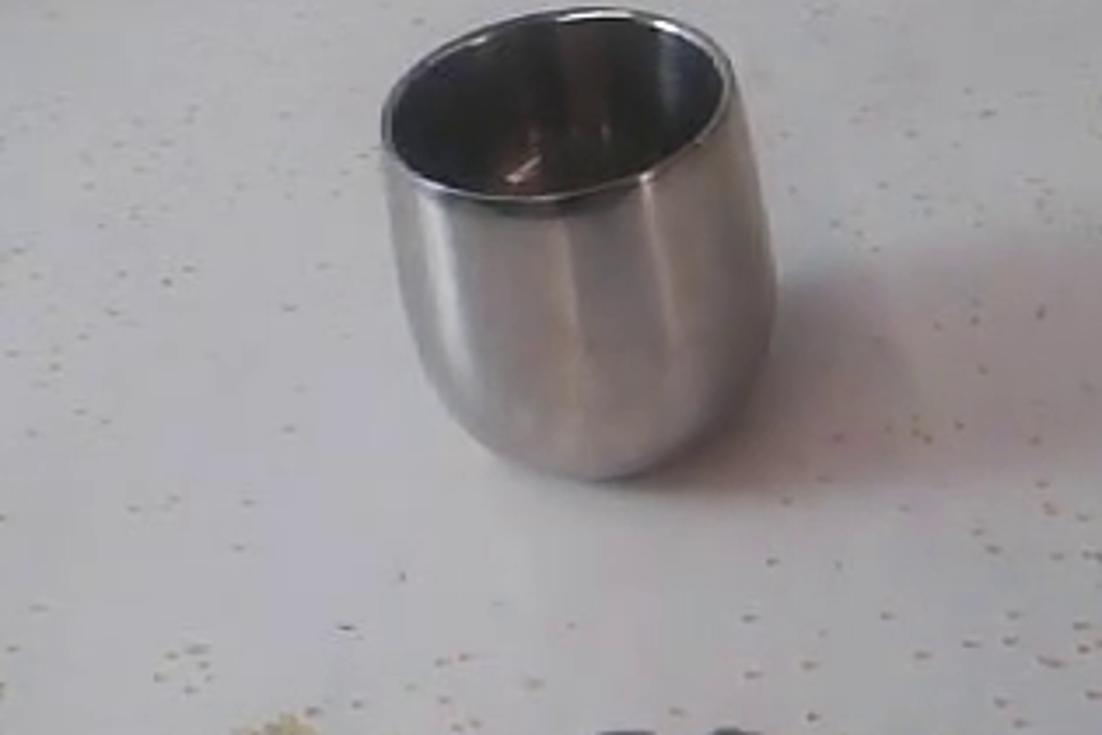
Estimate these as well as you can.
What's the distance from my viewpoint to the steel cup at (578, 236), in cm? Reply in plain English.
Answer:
From the viewpoint of this photo, the steel cup at (578, 236) is 30.4 cm away.
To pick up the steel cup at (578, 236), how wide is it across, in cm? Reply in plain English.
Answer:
From the image, the width of the steel cup at (578, 236) is estimated at 7.2 cm.
